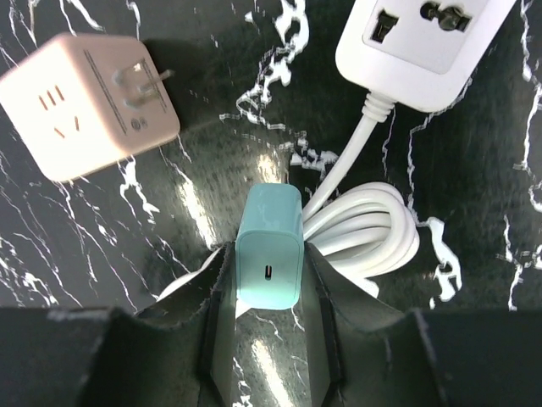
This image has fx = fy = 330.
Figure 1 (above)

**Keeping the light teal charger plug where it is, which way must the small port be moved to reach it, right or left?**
left

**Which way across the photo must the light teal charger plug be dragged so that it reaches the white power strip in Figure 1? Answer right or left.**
right

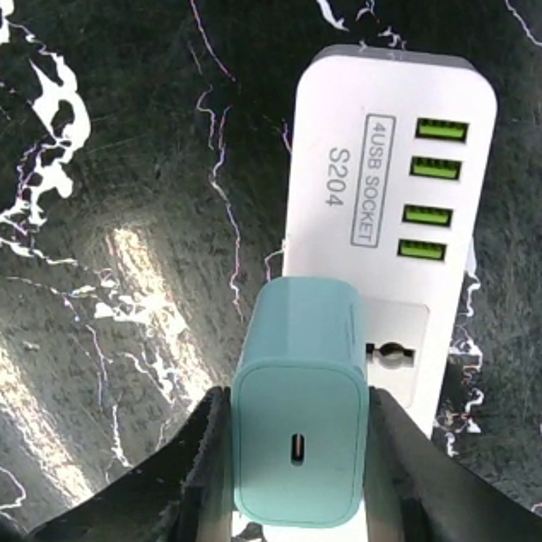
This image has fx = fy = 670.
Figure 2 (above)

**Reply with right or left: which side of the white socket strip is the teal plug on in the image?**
left

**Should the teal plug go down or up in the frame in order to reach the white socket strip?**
up

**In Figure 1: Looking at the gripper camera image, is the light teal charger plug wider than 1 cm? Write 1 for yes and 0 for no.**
1

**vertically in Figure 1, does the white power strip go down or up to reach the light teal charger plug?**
down

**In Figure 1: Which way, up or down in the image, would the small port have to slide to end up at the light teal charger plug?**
down

